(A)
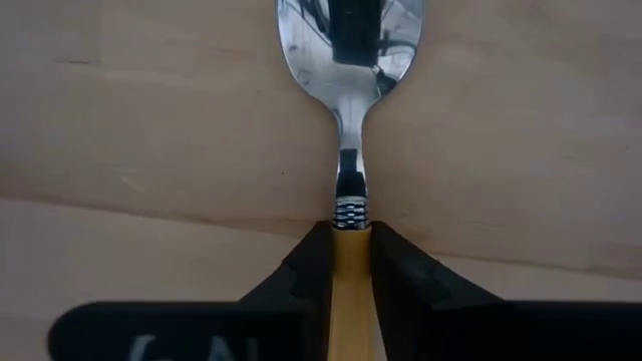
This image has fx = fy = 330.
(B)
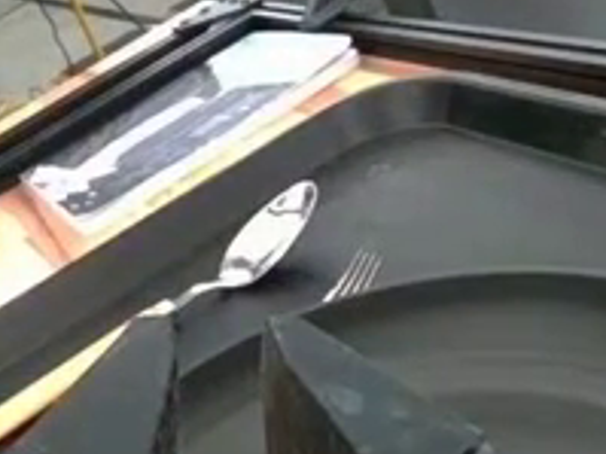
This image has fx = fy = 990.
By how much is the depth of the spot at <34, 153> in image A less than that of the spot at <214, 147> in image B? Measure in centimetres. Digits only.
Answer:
51.4
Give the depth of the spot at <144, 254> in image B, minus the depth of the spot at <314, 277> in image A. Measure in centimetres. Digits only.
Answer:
46.1
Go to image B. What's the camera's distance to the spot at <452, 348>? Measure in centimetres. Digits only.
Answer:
39.7
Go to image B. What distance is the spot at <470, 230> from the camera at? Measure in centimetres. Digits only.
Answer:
46.6
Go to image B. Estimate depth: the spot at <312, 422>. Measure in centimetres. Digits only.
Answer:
8.4
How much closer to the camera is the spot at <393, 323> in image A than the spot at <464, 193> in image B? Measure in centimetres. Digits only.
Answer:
41.5
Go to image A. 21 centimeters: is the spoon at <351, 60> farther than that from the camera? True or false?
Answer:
False
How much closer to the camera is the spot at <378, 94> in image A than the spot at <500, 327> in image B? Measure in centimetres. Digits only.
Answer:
30.5
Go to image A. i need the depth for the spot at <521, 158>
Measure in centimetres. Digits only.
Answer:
9.6
